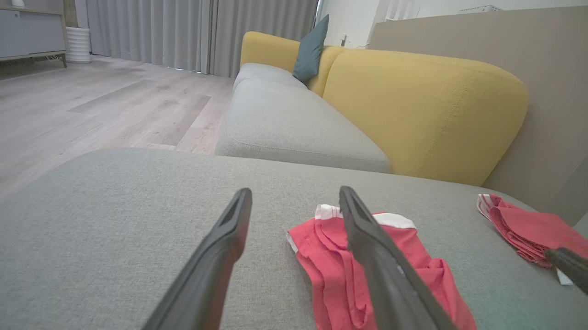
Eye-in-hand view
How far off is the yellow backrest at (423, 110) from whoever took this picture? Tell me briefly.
The camera sees the yellow backrest at (423, 110) at a depth of 68.9 cm.

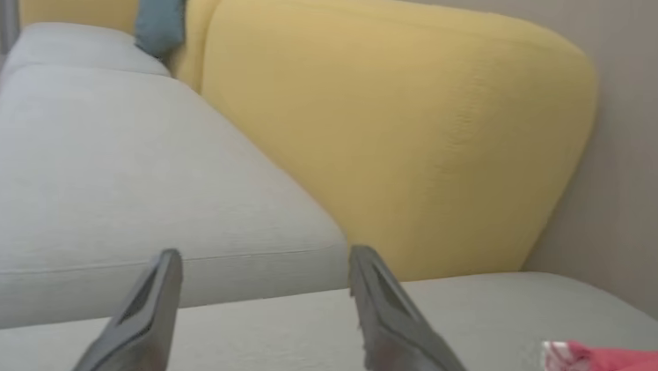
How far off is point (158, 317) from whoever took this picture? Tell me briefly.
The camera sees point (158, 317) at a depth of 7.9 cm.

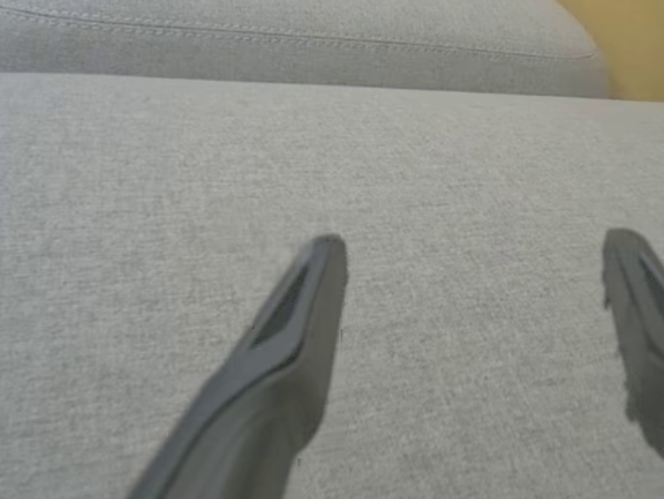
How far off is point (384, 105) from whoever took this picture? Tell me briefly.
The camera sees point (384, 105) at a depth of 34.2 cm.

